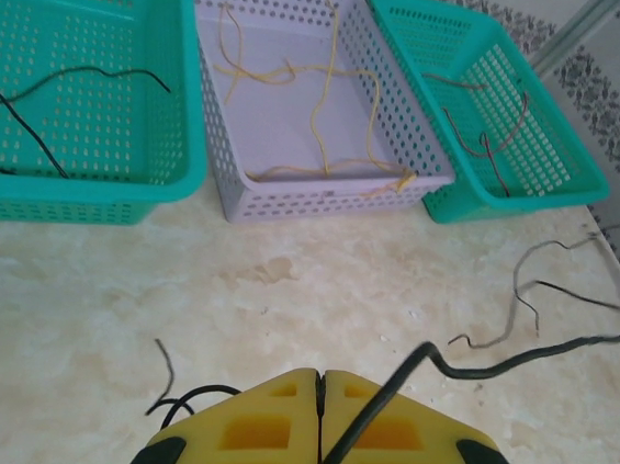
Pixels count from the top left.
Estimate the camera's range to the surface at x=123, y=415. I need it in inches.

About 12.4in.

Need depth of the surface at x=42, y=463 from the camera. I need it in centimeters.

About 28.5cm.

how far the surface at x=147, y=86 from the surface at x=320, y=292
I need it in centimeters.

About 28.6cm.

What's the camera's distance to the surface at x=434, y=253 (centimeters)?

About 52.3cm.

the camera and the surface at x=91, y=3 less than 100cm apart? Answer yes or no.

Yes.

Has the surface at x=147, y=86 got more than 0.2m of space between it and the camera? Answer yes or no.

Yes.

